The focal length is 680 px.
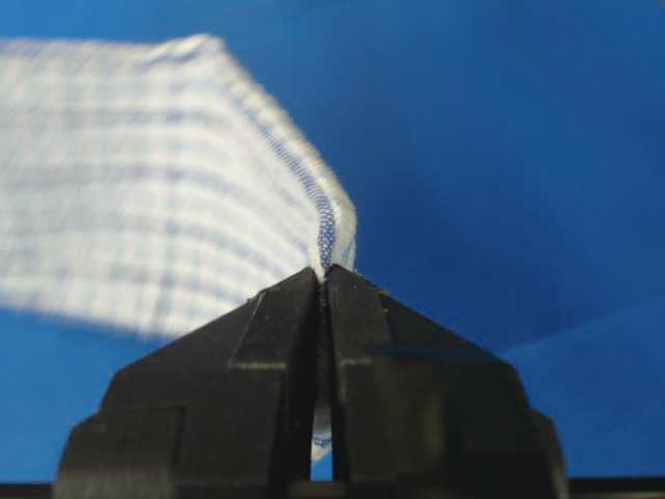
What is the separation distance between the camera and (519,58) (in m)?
0.410

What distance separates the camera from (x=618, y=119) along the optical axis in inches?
14.97

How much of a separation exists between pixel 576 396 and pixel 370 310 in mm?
225

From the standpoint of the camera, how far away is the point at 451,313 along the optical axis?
1.073ft

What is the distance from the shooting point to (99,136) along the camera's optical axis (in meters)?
0.390

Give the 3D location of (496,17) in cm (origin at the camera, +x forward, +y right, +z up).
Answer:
(43.0, 10.7, 15.4)

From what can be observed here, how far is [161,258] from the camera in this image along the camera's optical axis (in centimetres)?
34.6

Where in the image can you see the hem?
(327, 234)

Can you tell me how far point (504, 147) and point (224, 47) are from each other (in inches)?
7.44

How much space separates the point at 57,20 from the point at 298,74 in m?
0.176

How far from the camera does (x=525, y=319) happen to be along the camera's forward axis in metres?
0.323

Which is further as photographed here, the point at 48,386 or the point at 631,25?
the point at 631,25

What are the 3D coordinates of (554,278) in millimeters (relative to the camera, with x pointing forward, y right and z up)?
(333, 111, -9)

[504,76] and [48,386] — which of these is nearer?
[48,386]

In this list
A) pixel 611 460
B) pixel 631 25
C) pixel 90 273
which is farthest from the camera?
pixel 631 25

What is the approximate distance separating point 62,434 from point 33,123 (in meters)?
0.196

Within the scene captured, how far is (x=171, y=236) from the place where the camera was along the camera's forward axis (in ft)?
1.150

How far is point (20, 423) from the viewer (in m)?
0.310
